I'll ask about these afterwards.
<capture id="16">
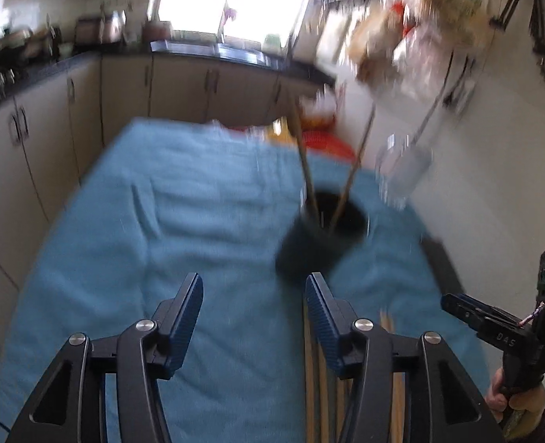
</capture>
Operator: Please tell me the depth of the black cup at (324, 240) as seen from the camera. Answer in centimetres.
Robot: 22.9
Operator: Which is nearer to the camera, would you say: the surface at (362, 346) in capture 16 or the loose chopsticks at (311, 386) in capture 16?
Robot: surface at (362, 346) in capture 16
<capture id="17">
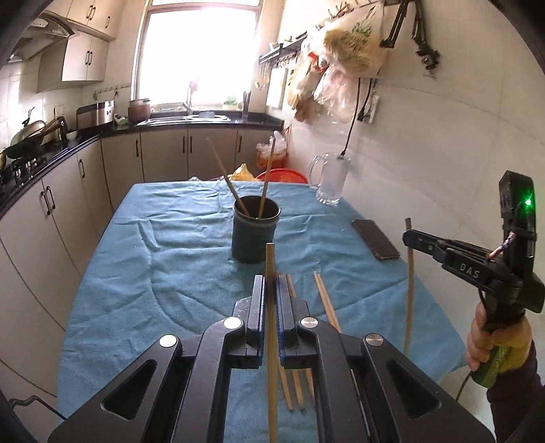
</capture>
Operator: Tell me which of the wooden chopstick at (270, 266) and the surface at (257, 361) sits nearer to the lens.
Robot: surface at (257, 361)
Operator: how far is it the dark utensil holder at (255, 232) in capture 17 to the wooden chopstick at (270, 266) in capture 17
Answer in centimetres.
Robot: 20.9
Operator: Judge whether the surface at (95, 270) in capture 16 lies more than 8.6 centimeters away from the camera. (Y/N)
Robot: Y
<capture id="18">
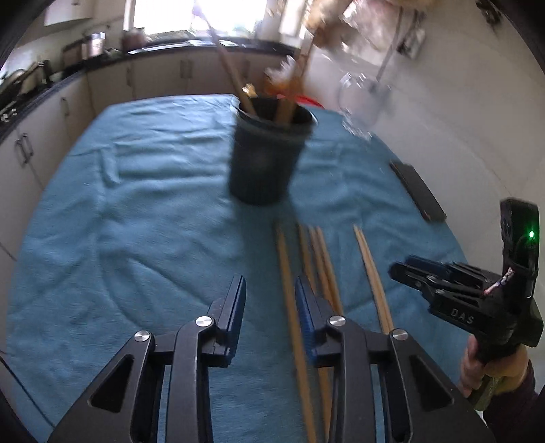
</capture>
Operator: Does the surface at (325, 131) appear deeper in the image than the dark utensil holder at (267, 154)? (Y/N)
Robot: Y
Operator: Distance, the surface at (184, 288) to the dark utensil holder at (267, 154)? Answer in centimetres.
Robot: 13.7
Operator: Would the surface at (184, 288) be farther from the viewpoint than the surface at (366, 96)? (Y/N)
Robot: N
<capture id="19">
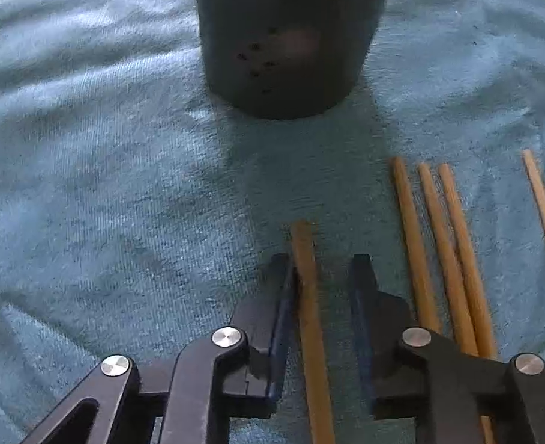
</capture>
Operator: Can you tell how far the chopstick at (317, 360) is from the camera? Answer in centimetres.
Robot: 12.3
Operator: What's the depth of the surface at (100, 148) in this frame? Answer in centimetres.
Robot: 14.6
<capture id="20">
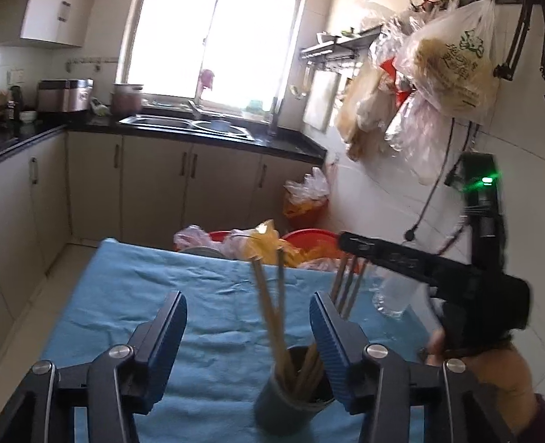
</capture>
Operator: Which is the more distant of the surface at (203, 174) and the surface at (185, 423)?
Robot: surface at (203, 174)
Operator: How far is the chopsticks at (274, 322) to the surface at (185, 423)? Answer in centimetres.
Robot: 17.7
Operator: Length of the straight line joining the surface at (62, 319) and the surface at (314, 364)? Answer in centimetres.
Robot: 36.5
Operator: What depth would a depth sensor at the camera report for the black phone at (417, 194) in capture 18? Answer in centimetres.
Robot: 33.0
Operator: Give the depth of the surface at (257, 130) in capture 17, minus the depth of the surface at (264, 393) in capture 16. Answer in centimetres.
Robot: 126.2
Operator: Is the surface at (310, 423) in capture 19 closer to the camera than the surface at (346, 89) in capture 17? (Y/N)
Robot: Y
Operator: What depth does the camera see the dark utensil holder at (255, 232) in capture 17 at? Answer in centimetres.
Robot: 34.0
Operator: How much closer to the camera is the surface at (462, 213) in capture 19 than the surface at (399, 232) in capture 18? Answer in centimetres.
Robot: 12.3
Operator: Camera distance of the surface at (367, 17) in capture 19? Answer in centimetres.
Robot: 10.9
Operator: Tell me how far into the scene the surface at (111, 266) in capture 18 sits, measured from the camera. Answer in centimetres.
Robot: 15.0
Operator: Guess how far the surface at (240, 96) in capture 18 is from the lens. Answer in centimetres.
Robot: 16.6
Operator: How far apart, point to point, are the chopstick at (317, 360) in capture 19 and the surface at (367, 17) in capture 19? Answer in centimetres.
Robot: 12.0
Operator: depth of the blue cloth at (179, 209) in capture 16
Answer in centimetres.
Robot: 31.7
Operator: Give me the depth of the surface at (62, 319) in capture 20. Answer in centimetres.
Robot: 31.4
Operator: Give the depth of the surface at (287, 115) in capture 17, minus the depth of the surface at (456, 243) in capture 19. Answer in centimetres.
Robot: 125.9
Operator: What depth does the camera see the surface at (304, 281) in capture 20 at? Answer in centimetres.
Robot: 59.1
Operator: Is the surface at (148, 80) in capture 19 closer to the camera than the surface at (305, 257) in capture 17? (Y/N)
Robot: Y
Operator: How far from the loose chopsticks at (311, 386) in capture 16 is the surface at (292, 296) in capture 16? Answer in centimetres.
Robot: 11.0
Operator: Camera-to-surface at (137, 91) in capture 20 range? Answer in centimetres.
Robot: 145.3
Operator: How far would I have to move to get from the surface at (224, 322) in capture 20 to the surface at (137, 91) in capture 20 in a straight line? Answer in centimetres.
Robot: 160.9
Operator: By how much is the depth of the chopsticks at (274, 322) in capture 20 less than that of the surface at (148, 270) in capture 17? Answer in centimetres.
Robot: 6.5
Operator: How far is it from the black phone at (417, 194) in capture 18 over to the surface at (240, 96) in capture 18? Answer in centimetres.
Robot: 35.8
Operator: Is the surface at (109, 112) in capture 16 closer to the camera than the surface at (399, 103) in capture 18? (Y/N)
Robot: N
